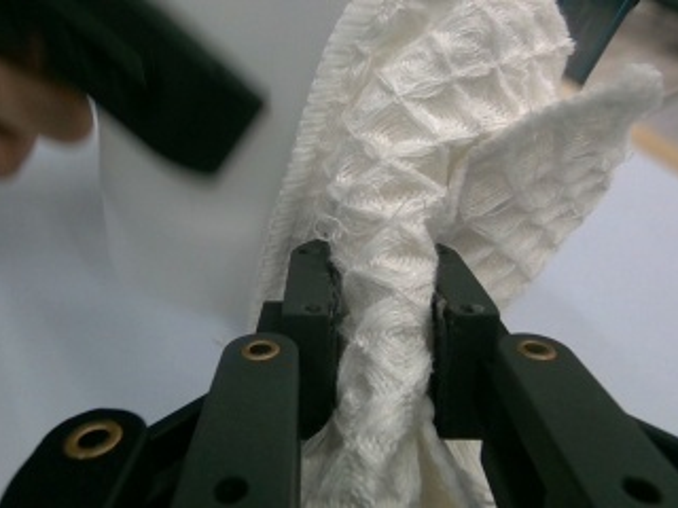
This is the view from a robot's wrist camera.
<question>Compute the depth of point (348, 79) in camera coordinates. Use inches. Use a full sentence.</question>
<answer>Point (348, 79) lies at roughly 4.1 inches from the camera.</answer>
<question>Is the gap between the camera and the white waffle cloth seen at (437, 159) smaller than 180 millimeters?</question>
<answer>yes</answer>
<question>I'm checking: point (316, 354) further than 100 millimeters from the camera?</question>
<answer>no</answer>
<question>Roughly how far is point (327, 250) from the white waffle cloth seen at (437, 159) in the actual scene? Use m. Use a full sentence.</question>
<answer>The actual distance between point (327, 250) and the white waffle cloth seen at (437, 159) is close to 0.031 meters.</answer>
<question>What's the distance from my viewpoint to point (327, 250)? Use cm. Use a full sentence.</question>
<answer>From the viewpoint of this photo, point (327, 250) is 10.1 centimeters away.</answer>
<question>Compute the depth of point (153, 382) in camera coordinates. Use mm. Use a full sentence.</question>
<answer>Point (153, 382) lies at roughly 181 millimeters from the camera.</answer>
